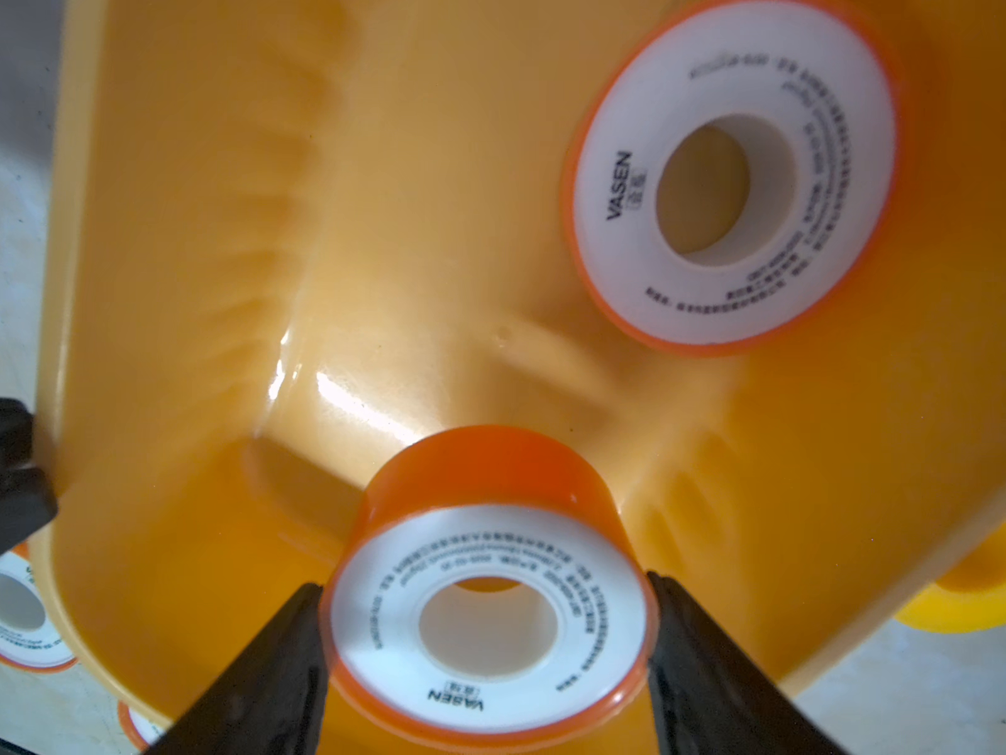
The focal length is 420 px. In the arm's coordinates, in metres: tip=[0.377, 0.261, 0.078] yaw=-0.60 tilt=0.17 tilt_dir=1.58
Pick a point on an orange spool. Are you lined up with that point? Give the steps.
Orange spool: at (600, 628)
Going straight down, the gripper lands at: (507, 457)
Error right in the picture ~ 0.024 m
Error up in the picture ~ -0.004 m
Picture right, in the arm's axes = (cos(yaw), sin(yaw)) = (cos(-0.60), sin(-0.60)) = (0.825, -0.565)
Picture up, in the arm's axes = (-sin(yaw), cos(yaw)) = (0.565, 0.825)
Move = error right * picture right + error up * picture up = 0.024 * (0.825, -0.565) + (-0.004) * (0.565, 0.825) = (0.018, -0.017) m
Target = tip + move = (0.377, 0.261) + (0.018, -0.017) = (0.395, 0.244) m
Length of the move = sqrt(0.018**2 + (-0.017)**2) = 0.025 m
Lined up (within 0.02 m)? 0.025 >= 0.02, so no
